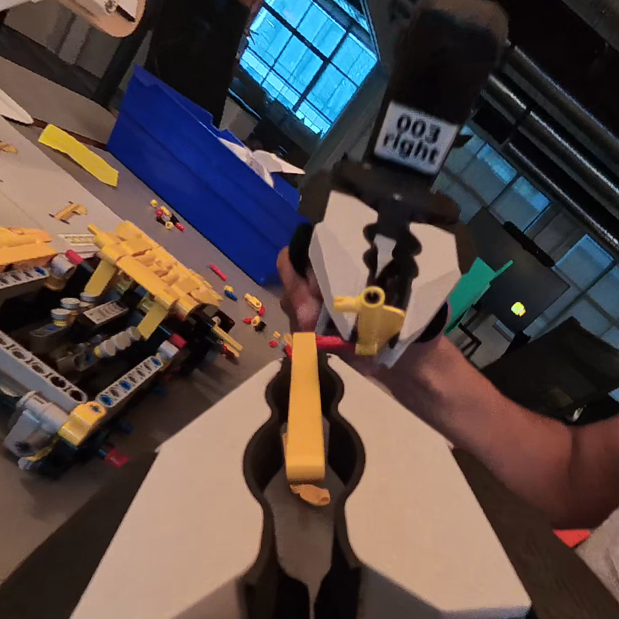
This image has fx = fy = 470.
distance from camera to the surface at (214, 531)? 7.1cm.
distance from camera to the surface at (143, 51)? 398.4cm.
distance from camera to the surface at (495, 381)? 144.9cm.
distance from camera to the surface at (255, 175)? 59.0cm.
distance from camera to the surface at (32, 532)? 15.6cm.
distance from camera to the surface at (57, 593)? 6.0cm.
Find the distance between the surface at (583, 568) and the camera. 6.5cm.
